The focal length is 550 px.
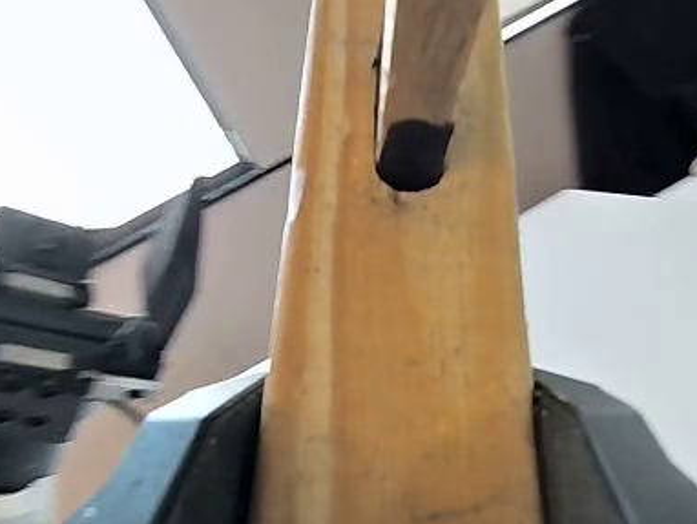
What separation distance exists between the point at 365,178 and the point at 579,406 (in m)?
0.05

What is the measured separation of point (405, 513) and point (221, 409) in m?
0.03

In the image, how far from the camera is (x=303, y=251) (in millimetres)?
94

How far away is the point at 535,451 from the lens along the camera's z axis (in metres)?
0.08

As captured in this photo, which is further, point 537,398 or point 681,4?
point 681,4

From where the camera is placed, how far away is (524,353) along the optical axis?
0.08 m

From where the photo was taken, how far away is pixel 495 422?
78 mm

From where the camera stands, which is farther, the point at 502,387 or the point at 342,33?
the point at 342,33

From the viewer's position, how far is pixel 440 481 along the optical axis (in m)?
0.07

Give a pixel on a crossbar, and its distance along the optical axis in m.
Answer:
[438,10], 0.077 m

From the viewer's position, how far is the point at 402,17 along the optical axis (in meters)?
0.08

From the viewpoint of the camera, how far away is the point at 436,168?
0.318 ft

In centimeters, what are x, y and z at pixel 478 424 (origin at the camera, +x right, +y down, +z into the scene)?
(1.9, 2.4, 7.8)

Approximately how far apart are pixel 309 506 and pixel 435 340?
0.101ft

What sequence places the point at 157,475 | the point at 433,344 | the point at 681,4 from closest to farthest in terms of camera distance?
the point at 157,475, the point at 433,344, the point at 681,4

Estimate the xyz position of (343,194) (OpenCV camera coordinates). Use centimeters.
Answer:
(-0.1, -1.1, 9.7)

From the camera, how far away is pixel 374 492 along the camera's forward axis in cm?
7.4
